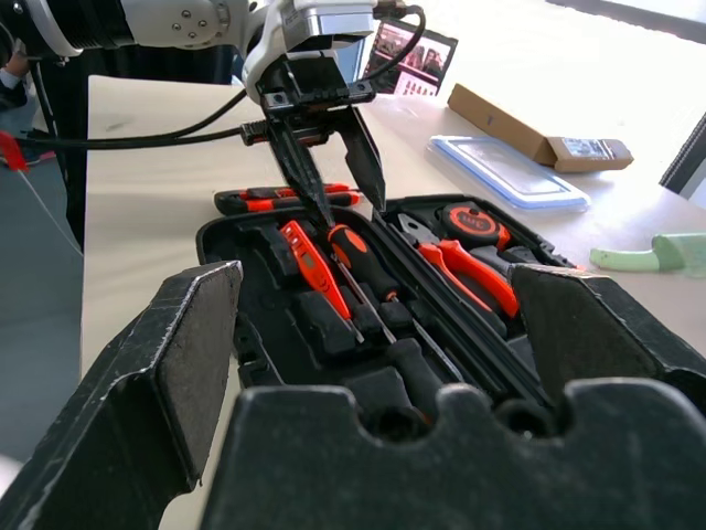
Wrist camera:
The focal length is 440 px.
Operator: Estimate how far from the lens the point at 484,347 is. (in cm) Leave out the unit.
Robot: 26.0
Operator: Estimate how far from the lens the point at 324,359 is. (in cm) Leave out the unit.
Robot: 25.2
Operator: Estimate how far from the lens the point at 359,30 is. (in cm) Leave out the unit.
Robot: 23.7
